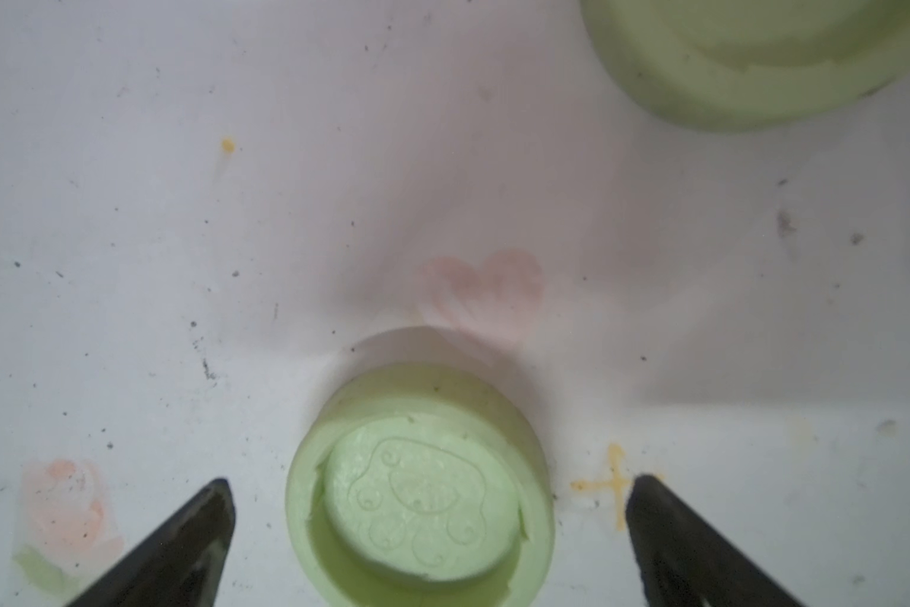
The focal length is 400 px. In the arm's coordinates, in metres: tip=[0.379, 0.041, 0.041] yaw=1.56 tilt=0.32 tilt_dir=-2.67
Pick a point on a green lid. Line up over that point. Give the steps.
Green lid: at (419, 494)
Where the gripper would land: (444, 441)
Gap right in the image ≈ -0.008 m
Gap up in the image ≈ -0.020 m
Image right, in the arm's axes = (cos(yaw), sin(yaw)) = (cos(1.56), sin(1.56)) = (0.011, 1.000)
Image up, in the arm's axes = (-sin(yaw), cos(yaw)) = (-1.000, 0.011)
Move = gap right × image right + gap up × image up = -0.008 × (0.011, 1.000) + (-0.020) × (-1.000, 0.011) = (0.020, -0.008) m
Target = tip + move = (0.379, 0.041) + (0.020, -0.008) = (0.399, 0.033) m
Length of the move = √(0.020² + (-0.008)²) = 0.022 m
Already lined up (within 0.02 m)? 0.022 ≥ 0.02, so no
